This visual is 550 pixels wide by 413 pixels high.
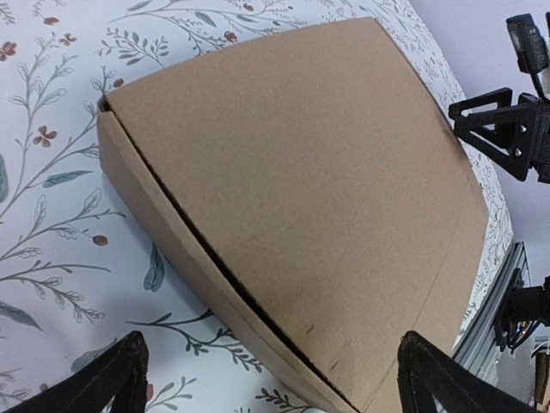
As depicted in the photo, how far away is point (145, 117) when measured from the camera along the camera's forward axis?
9.9 centimetres

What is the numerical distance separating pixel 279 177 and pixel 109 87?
0.412 ft

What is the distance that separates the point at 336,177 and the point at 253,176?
4.6cm

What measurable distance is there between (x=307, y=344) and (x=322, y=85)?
0.437 ft

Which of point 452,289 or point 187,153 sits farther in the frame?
point 452,289

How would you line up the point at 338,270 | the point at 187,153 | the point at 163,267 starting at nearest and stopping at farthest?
the point at 187,153, the point at 338,270, the point at 163,267

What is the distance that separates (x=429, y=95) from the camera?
0.239 meters

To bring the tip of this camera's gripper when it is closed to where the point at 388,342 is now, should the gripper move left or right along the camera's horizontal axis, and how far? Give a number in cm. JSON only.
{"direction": "right", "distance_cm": 5.9}

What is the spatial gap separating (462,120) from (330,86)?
14.2 cm

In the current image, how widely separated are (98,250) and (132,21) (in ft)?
0.539

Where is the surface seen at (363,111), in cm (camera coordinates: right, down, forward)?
(5.6, -5.6, 16.9)

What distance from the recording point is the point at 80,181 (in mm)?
135

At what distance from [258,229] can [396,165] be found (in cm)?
10.9

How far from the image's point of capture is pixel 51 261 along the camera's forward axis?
0.118 metres

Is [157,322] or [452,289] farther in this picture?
[452,289]

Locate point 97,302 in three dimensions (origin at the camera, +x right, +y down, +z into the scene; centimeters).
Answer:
(-8.9, 5.1, 12.6)

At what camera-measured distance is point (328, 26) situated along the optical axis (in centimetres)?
18.2

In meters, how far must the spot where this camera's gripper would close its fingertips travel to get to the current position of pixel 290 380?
0.054

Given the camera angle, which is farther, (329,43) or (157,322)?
(329,43)

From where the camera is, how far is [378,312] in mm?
133

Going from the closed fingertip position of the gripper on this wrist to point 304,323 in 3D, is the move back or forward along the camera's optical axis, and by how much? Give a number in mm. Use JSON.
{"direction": "forward", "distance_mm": 18}

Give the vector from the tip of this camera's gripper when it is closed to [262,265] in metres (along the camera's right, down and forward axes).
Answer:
(-0.004, -0.029, 0.016)

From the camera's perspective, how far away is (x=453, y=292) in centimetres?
17.9

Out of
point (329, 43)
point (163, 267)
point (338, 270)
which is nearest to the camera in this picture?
point (338, 270)

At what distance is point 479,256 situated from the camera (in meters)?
0.222

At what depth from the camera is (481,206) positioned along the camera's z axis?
0.249 m

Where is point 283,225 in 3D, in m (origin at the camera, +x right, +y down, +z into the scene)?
(0.004, 0.010, 0.118)
